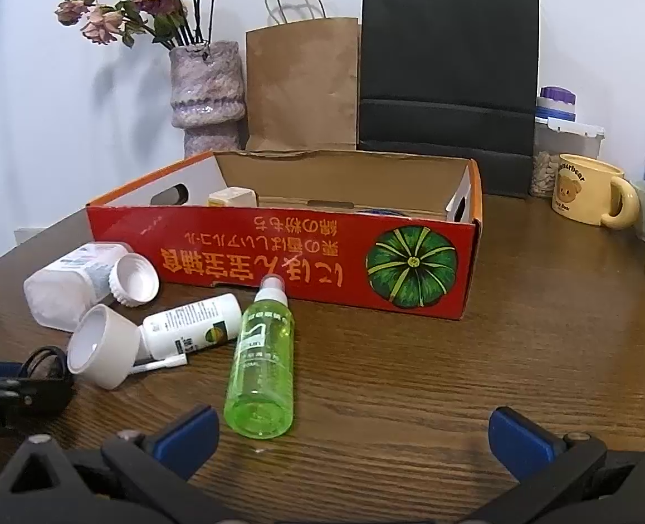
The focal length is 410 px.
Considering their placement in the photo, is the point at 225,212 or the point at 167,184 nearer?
the point at 225,212

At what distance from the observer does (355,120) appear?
0.632 m

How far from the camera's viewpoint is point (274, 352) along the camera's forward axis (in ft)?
0.659

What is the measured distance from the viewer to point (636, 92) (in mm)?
515

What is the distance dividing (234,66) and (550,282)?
0.599 m

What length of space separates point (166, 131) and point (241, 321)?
72.4 cm

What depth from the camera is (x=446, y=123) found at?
55.0cm

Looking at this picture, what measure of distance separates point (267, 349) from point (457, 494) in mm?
113

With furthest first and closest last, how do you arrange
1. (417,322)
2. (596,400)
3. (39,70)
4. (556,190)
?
(39,70) > (556,190) > (417,322) > (596,400)

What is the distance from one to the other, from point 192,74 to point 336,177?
0.345 m

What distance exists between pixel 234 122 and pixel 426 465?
2.191 ft

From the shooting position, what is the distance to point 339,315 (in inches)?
11.08

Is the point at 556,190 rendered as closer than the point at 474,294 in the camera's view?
No

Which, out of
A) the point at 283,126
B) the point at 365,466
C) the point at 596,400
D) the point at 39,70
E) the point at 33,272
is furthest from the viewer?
the point at 39,70

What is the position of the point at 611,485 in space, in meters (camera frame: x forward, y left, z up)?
(0.065, -0.064, -0.048)

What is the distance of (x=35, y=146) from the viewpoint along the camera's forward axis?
957mm

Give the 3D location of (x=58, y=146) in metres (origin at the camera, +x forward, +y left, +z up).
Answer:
(0.933, 0.720, 0.333)

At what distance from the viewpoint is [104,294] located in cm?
28.6

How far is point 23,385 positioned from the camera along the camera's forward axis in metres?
0.182

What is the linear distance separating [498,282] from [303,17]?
0.590 metres

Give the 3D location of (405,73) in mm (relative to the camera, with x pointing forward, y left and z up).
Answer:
(542, -113, 274)

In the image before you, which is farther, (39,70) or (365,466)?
(39,70)

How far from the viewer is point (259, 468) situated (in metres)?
0.169
